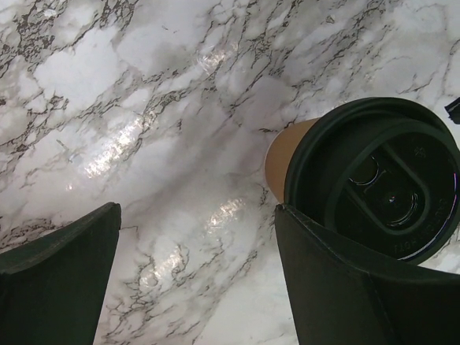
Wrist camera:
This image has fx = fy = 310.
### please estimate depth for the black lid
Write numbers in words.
fourteen centimetres

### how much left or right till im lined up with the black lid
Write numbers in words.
right: eight centimetres

